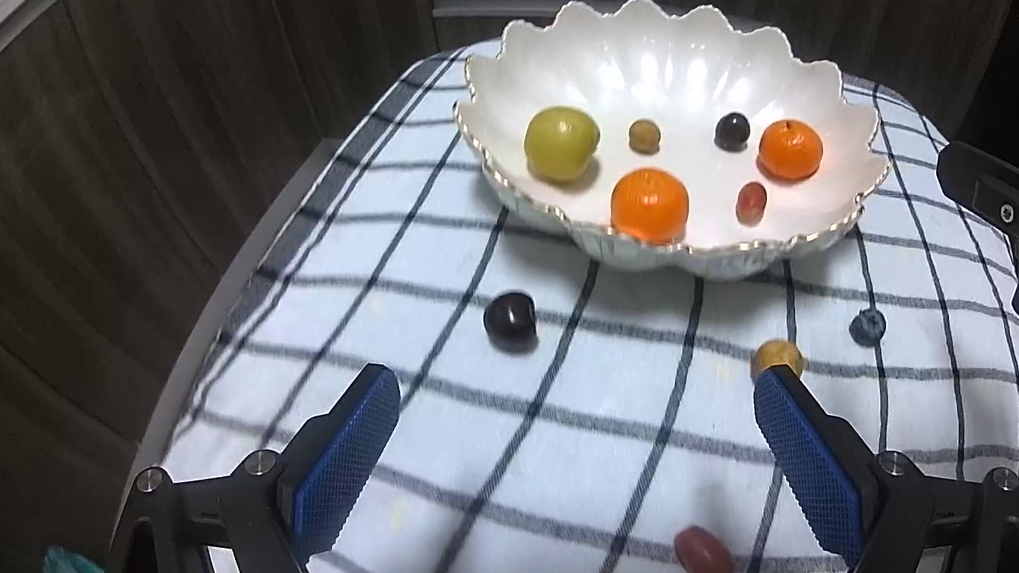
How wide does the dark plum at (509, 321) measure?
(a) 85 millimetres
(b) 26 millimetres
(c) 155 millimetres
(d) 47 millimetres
b

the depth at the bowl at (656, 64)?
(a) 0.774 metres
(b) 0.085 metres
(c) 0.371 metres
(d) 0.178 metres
c

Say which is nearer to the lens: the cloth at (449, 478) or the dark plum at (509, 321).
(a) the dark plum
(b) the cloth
b

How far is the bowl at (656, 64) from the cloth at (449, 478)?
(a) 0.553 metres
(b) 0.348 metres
b

